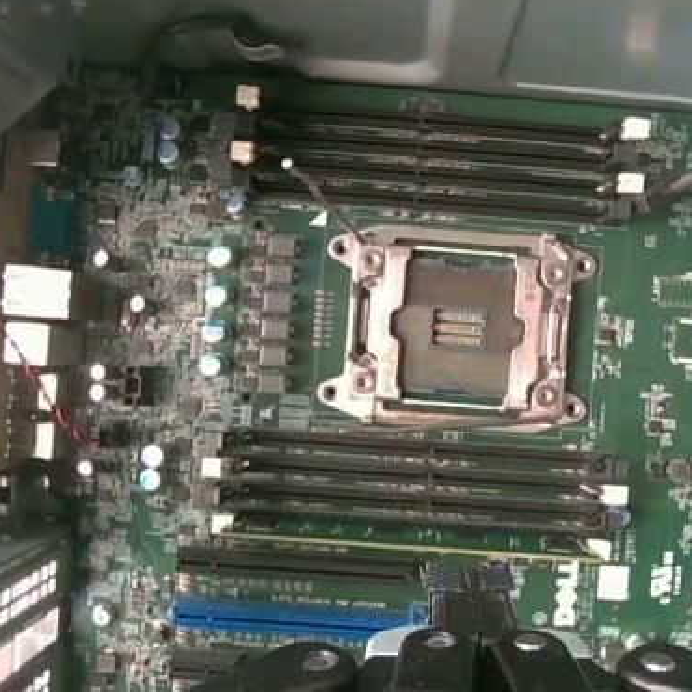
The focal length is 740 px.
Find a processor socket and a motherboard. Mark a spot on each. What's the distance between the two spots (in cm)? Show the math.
Processor socket: at (458, 311), depth ≈ 28.4 cm
Motherboard: at (404, 332), depth ≈ 28.3 cm
Difference in the image plane ≈ 2.2 cm
Depth difference = 28.4 − 28.3 = 0.1 cm
Straight-line distance = √(difference in the image plane² + depth difference²) = √(2.2² + 0.1²) = 2.2 cm
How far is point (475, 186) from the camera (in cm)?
28.5
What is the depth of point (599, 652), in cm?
28.9
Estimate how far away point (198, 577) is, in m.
0.29
